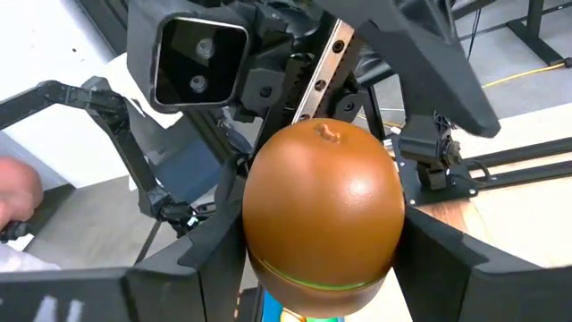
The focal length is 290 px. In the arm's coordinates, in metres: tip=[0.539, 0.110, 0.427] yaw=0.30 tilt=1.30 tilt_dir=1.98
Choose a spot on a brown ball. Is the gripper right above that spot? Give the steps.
Brown ball: at (324, 207)
Going straight down, the gripper lands at: (319, 210)
Error right in the picture ~ 0.009 m
Error up in the picture ~ -0.026 m
Picture right, in the arm's axes = (cos(yaw), sin(yaw)) = (cos(0.30), sin(0.30)) = (0.955, 0.296)
Picture up, in the arm's axes = (-sin(yaw), cos(yaw)) = (-0.296, 0.955)
Move = error right * picture right + error up * picture up = 0.009 * (0.955, 0.296) + (-0.026) * (-0.296, 0.955) = (0.016, -0.022) m
New position = tip + move = (0.539, 0.110) + (0.016, -0.022) = (0.555, 0.088) m
Length of the move = sqrt(0.016**2 + (-0.022)**2) = 0.027 m
Lined up (within 0.02 m)? 0.027 >= 0.02, so no
